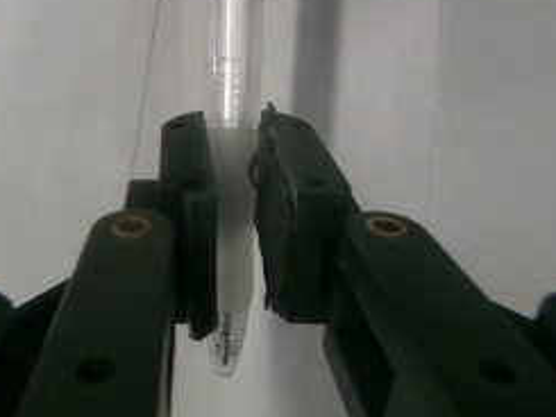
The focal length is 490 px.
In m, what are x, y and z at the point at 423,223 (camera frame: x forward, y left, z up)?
(0.151, -0.041, -0.004)

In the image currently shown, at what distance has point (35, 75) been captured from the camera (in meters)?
0.167

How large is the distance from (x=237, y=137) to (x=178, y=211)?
0.84 inches

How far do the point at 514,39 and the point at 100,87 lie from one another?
0.131 meters

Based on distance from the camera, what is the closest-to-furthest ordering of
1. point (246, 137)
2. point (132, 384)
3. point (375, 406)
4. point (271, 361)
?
point (132, 384) < point (375, 406) < point (246, 137) < point (271, 361)

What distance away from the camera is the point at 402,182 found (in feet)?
0.502

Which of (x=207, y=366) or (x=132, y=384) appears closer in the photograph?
(x=132, y=384)

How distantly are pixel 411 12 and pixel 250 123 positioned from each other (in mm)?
92

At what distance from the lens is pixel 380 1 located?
16.3cm

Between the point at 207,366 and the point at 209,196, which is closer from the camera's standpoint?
the point at 209,196

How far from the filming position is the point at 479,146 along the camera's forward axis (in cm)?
15.4

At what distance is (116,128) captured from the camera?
0.531 ft

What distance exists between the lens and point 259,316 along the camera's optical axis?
0.149 m

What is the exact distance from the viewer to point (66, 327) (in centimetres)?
5.7

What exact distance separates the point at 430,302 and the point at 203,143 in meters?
0.049

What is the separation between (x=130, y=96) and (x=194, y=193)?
0.318 feet

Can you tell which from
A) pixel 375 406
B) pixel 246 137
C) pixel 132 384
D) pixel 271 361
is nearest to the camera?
pixel 132 384

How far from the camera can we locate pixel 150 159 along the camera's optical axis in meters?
0.159

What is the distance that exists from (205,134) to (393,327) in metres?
0.050

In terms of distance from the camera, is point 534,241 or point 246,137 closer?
point 246,137

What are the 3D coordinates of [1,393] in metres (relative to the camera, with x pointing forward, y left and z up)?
(0.056, 0.034, -0.023)

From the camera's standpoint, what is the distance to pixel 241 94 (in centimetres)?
9.3

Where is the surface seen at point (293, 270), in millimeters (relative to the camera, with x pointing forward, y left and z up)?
(87, -2, -11)
